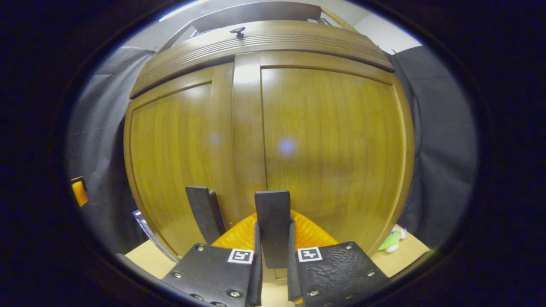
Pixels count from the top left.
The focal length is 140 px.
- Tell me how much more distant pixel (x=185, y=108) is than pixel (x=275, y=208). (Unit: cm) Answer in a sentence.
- Along the optical axis, pixel (x=185, y=108) lies beyond pixel (x=275, y=208) by 4.0 cm.
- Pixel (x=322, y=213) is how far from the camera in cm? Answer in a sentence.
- Seen from the camera, pixel (x=322, y=213) lies at a depth of 15.0 cm.
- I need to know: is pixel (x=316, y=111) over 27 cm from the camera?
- no
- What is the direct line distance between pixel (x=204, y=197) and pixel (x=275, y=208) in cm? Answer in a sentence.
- The direct distance between pixel (x=204, y=197) and pixel (x=275, y=208) works out to 7.8 cm.
